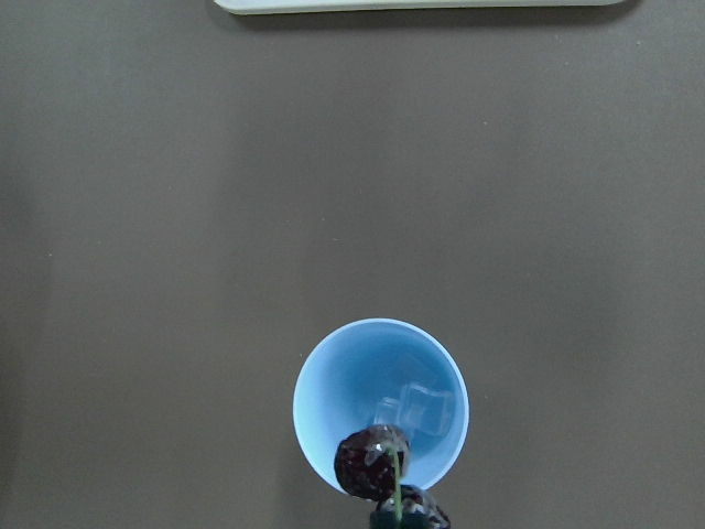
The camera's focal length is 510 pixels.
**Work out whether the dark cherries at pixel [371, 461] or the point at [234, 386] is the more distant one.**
point at [234, 386]

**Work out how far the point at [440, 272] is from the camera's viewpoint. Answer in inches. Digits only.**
12.1

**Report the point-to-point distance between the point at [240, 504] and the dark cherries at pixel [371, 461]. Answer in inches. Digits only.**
6.6

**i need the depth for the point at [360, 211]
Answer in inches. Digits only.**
12.8

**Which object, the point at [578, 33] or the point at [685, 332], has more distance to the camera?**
point at [578, 33]

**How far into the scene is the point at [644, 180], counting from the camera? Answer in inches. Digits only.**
11.4

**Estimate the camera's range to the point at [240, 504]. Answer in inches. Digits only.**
12.2

